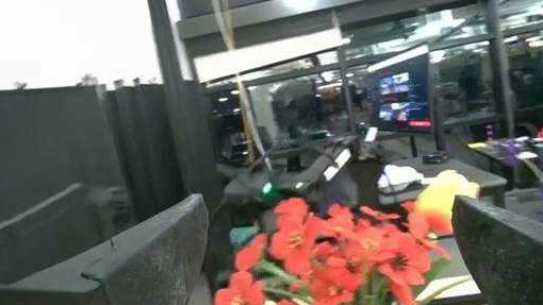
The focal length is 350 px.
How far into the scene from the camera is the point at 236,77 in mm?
3592

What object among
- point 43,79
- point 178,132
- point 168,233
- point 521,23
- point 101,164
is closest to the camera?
point 168,233

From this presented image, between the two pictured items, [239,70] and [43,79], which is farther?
[239,70]

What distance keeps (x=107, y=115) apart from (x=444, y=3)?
125.93 inches

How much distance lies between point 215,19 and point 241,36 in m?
0.296

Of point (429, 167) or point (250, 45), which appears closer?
point (429, 167)

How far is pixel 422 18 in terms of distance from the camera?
132.35 inches

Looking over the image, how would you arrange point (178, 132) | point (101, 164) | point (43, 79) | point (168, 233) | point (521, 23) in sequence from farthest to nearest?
1. point (521, 23)
2. point (101, 164)
3. point (43, 79)
4. point (178, 132)
5. point (168, 233)

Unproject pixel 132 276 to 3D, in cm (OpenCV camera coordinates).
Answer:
(-2.7, 2.4, 7.0)

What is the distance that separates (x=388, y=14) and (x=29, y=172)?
10.522 feet

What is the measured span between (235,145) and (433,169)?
2537 millimetres

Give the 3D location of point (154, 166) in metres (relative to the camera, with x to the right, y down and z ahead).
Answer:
(-0.926, 0.110, 2.847)

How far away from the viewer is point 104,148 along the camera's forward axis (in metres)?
2.499

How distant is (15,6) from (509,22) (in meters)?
4.118

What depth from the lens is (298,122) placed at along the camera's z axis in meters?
3.611

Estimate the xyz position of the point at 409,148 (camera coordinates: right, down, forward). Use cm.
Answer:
(142.6, -4.4, 342.4)

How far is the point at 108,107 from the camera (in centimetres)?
256.9

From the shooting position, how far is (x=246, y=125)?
11.953ft

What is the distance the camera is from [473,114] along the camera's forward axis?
11.198 ft

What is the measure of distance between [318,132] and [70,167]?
7.279 feet

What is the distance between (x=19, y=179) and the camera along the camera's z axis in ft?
6.795

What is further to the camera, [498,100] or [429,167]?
[498,100]

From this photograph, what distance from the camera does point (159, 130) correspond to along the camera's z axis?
9.507 feet
